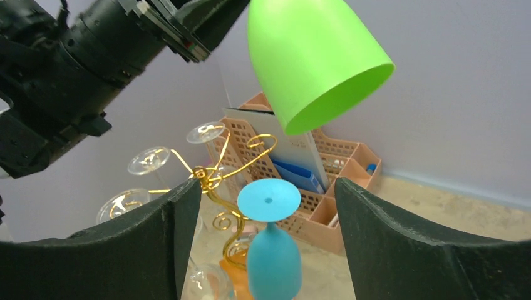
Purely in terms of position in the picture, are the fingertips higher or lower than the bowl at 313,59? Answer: In the picture, the fingertips appear lower than the bowl at 313,59.
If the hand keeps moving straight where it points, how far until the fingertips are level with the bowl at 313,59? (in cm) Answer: About 5.2 cm.
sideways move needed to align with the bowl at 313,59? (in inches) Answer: Around 1.0 in to the right.
